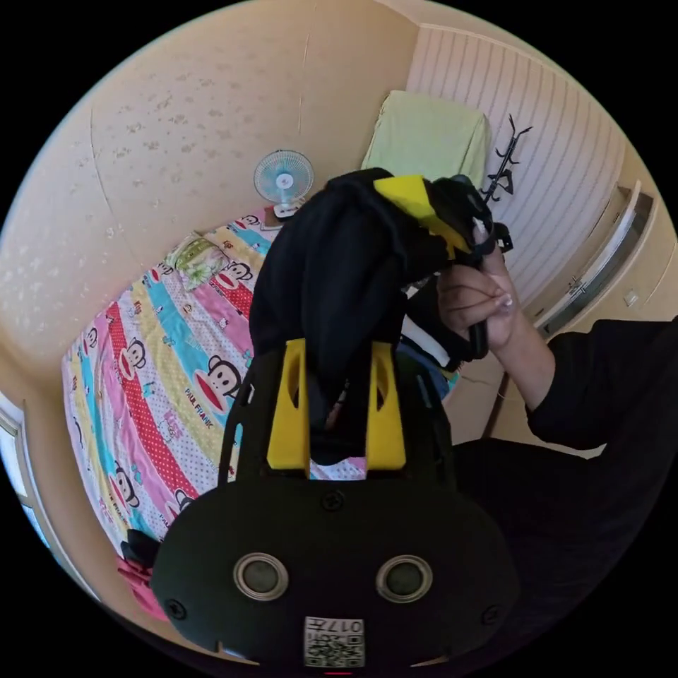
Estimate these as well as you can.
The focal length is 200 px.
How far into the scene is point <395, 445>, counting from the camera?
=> 67 millimeters
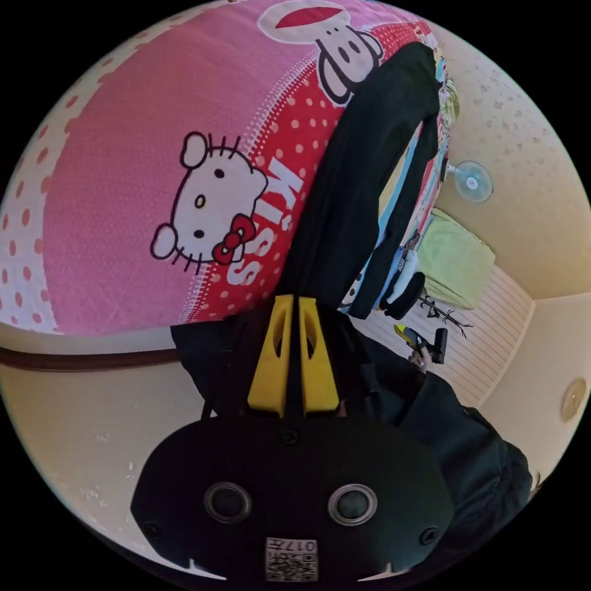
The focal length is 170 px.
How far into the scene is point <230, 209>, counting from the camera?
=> 113 millimeters
